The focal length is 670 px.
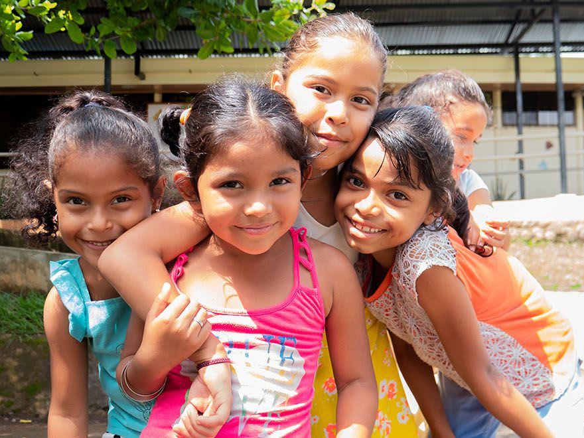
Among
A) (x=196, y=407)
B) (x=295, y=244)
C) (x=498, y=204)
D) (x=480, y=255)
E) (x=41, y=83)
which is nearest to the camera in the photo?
(x=196, y=407)

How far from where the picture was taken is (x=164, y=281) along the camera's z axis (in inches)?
54.5

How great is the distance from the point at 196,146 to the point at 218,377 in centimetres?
49

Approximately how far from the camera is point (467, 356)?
167cm

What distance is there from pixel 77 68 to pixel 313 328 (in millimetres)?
8892

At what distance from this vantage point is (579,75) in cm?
1052

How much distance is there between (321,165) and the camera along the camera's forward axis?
5.38ft

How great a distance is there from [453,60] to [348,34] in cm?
899

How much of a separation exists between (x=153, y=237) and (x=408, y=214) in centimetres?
60

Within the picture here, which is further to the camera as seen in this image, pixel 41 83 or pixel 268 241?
pixel 41 83

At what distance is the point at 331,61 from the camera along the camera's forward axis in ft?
5.49

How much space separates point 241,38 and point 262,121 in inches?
317

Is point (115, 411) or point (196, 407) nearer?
point (196, 407)

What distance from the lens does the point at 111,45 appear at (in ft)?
10.8

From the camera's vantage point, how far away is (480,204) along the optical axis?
2.16 meters

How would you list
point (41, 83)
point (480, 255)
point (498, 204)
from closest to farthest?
point (480, 255) → point (498, 204) → point (41, 83)

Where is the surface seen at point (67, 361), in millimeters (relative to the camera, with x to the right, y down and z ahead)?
(-531, 337, 1606)

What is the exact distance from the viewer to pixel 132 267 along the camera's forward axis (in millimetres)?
1372

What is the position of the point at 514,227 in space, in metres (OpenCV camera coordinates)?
(2.57, 0.10, 7.58)

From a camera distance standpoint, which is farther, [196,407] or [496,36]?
[496,36]

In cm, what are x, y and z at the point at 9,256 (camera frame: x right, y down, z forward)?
(-200, 27, 483)

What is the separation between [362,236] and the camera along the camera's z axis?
159 centimetres

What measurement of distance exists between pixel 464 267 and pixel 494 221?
0.57ft
